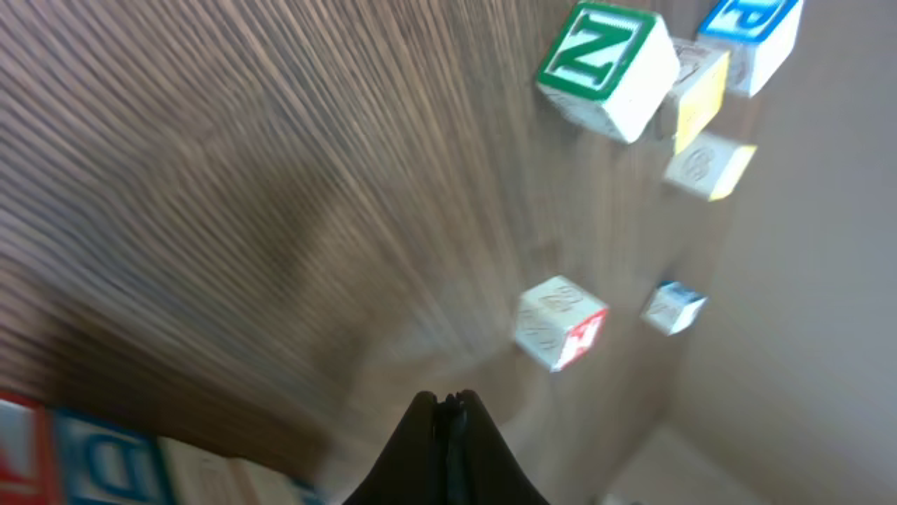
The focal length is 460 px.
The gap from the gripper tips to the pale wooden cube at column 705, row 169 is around 22.5 centimeters.
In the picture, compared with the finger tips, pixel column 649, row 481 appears lower.
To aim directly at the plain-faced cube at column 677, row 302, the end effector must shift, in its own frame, down.
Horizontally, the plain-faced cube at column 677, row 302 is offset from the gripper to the right.
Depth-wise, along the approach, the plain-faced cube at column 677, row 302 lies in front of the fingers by 23.9 centimeters.
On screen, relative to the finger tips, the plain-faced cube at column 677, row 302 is higher.
